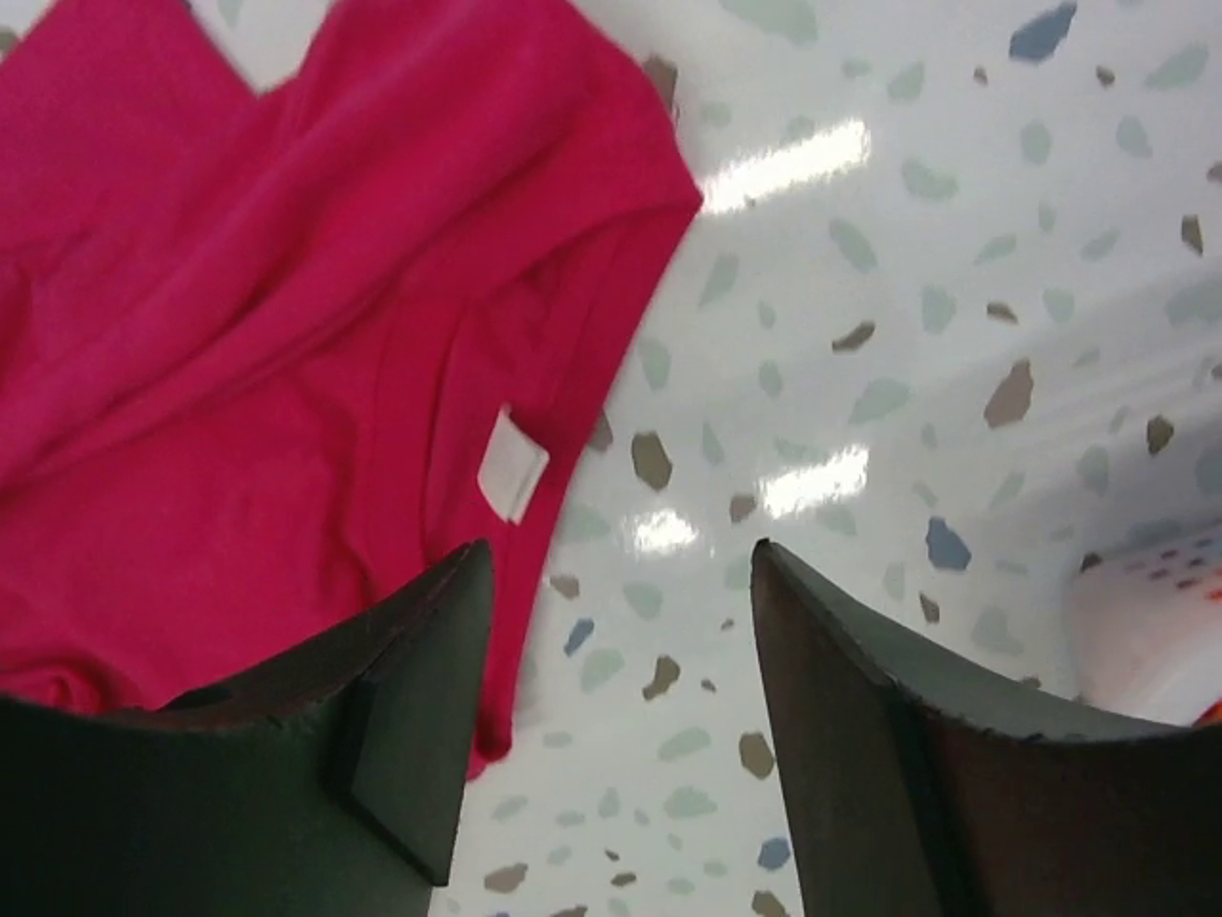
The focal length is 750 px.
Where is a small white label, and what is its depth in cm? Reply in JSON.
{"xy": [516, 459], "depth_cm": 24.2}
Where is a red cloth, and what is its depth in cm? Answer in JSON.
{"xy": [281, 300], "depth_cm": 22.0}
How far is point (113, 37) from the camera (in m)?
0.219
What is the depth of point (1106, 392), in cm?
23.6
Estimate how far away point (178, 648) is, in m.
0.274
